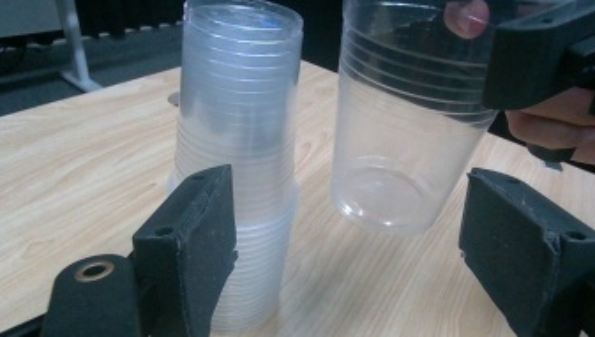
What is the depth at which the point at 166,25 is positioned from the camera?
251.0 cm

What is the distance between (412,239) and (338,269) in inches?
3.21

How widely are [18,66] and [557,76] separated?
7.181 feet

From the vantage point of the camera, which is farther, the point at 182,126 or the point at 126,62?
the point at 126,62

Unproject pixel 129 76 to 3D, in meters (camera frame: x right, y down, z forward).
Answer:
(-0.785, -0.429, 1.846)

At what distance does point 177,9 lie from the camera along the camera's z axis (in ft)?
8.29

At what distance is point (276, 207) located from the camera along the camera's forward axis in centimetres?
20.0

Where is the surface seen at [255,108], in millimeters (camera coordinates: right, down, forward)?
(-18, -26, 166)

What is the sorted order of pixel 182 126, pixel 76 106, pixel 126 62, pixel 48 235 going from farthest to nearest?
1. pixel 126 62
2. pixel 76 106
3. pixel 48 235
4. pixel 182 126

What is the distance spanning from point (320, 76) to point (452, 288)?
41.9 cm

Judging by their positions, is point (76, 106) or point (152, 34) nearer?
point (76, 106)

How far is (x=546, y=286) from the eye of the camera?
0.07 metres

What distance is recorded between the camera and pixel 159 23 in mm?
2468

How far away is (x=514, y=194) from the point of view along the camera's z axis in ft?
0.27

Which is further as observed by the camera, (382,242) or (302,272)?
(382,242)

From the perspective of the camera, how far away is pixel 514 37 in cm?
9.1

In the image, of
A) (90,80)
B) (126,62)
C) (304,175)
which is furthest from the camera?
(126,62)

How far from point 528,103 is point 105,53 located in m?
2.28

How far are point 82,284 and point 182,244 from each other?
0.02 meters

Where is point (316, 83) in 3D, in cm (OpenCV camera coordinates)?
(3.1, -13.1, 59.8)

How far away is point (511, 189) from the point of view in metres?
0.09

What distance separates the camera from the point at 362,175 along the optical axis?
0.454 feet

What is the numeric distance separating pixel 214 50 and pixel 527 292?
0.13 metres
